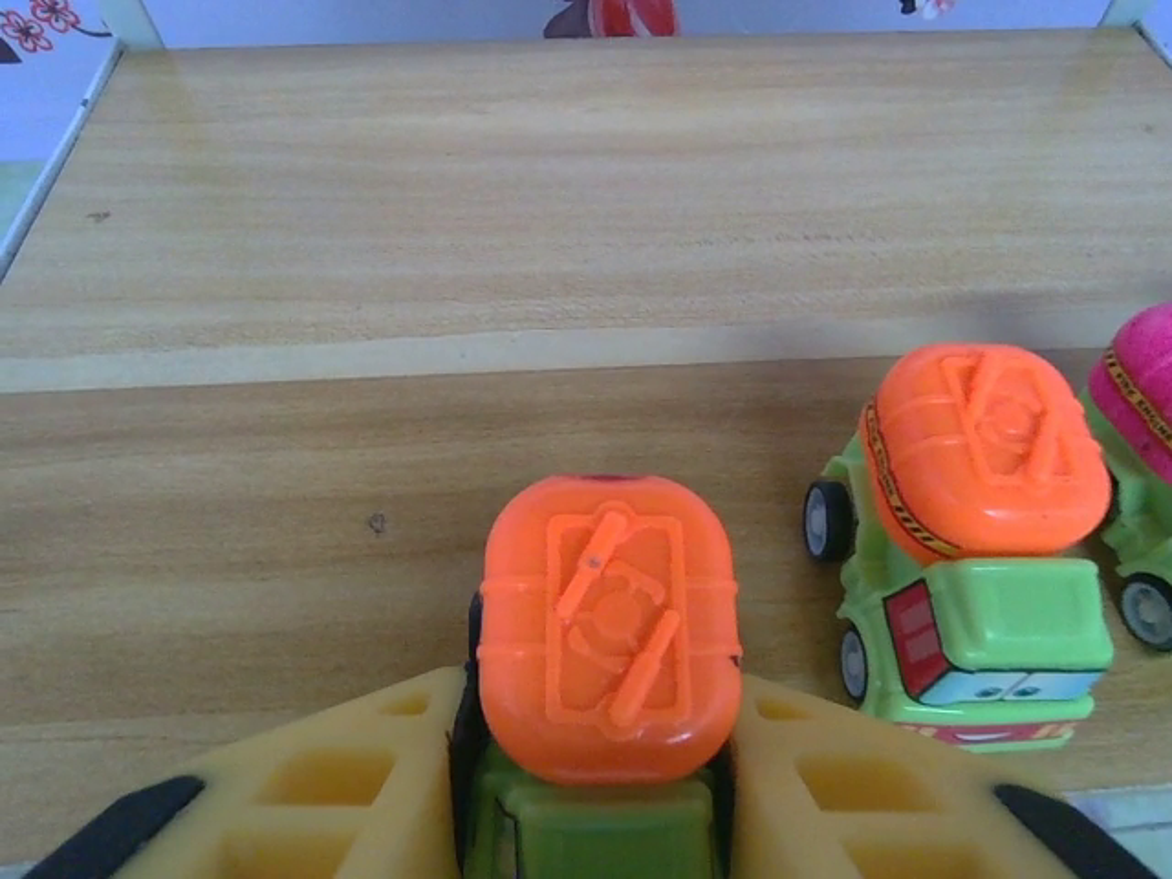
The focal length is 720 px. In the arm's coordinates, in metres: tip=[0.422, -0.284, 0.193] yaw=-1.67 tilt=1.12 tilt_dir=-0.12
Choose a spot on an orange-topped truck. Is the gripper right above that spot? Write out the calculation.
Orange-topped truck: at (608, 632)
Going straight down, the gripper lands at: (594, 663)
Error right in the image ≈ 0.001 m
Error up in the image ≈ -0.006 m (measured in the arm's xy plane; from this camera angle, the point appears above the landing spot)
Image right, in the arm's axes = (cos(yaw), sin(yaw)) = (cos(-1.67), sin(-1.67)) = (-0.099, -0.995)
Image up, in the arm's axes = (-sin(yaw), cos(yaw)) = (0.995, -0.099)
Move = error right · image right + error up · image up = 0.001 · (-0.099, -0.995) + (-0.006) · (0.995, -0.099) = (-0.006, 0.000) m
Goal = tip + move = (0.422, -0.284) + (-0.006, 0.000) = (0.416, -0.284) m
Length of the move = √((-0.006)² + 0.000²) = 0.006 m
Lined up (within 0.02 m)? 0.006 < 0.02, so yes
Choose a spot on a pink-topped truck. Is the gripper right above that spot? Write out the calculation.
Pink-topped truck: at (1145, 412)
Going straight down, the gripper lands at: (594, 663)
Error right in the image ≈ 0.079 m
Error up in the image ≈ 0.033 m
Image right, in the arm's axes = (cos(yaw), sin(yaw)) = (cos(-1.67), sin(-1.67)) = (-0.099, -0.995)
Image up, in the arm's axes = (-sin(yaw), cos(yaw)) = (0.995, -0.099)
Move = error right · image right + error up · image up = 0.079 · (-0.099, -0.995) + 0.033 · (0.995, -0.099) = (0.025, -0.082) m
Goal = tip + move = (0.422, -0.284) + (0.025, -0.082) = (0.447, -0.366) m
Length of the move = √(0.025² + (-0.082)²) = 0.086 m
Lined up (within 0.02 m)? 0.086 ≥ 0.02, so no
